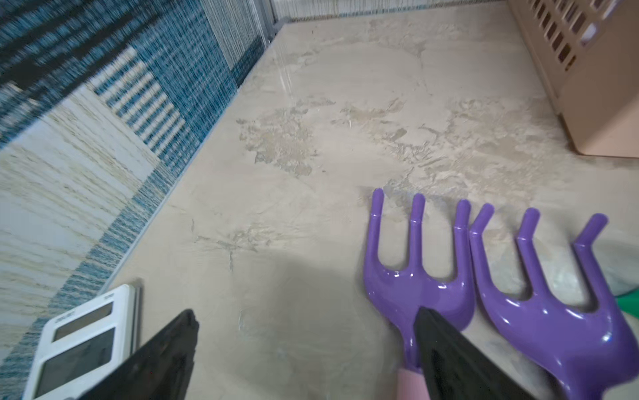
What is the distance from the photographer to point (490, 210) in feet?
0.56

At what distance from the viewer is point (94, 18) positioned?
232 millimetres

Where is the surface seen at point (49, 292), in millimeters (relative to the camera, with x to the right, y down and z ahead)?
(-263, 93, 225)

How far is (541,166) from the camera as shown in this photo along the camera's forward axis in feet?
0.62

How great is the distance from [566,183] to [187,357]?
0.28 m

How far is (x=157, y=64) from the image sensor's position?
29.8cm

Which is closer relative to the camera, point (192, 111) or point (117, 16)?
point (117, 16)

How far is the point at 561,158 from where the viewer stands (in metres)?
0.19

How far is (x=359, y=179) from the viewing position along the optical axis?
22.3 centimetres

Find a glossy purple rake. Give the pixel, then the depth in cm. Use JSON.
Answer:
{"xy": [414, 298], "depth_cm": 15.1}

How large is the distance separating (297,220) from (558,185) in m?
0.22

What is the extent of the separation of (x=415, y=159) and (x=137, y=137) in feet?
1.09

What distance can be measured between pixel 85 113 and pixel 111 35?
0.09m

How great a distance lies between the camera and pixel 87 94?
0.774 feet

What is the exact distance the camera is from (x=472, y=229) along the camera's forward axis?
0.561 ft

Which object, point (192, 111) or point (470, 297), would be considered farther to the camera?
point (192, 111)

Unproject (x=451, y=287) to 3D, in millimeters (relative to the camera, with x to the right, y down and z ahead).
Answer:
(96, 59, 151)

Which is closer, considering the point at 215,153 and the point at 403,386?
the point at 403,386
